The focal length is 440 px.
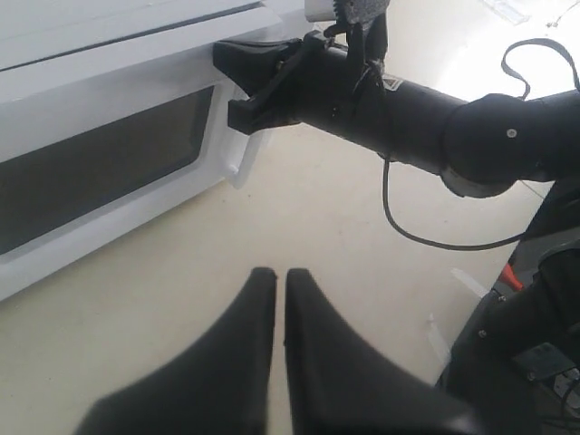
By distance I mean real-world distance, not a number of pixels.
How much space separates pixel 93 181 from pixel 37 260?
0.321 feet

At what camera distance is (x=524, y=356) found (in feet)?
1.83

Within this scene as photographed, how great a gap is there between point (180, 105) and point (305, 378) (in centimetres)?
37.5

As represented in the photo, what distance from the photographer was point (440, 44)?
111.4cm

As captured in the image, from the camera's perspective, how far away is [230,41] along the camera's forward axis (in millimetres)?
389

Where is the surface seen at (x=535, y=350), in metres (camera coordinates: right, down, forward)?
(0.297, 0.184, 0.543)

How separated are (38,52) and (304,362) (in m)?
0.32

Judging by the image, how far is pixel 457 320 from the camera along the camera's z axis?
0.62 meters

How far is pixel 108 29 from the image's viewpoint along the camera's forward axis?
348 mm

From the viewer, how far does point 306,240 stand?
0.61 m

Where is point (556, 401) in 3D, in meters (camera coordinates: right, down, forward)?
(0.339, 0.258, 0.568)

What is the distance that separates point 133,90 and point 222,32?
0.10 meters

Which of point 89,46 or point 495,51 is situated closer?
point 89,46

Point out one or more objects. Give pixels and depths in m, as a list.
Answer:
- microwave door [109, 163]: 0.399 m

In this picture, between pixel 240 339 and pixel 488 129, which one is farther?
pixel 488 129

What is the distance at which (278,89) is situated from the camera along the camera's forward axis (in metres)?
0.35

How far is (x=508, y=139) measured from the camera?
312mm

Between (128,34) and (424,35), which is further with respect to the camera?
(424,35)
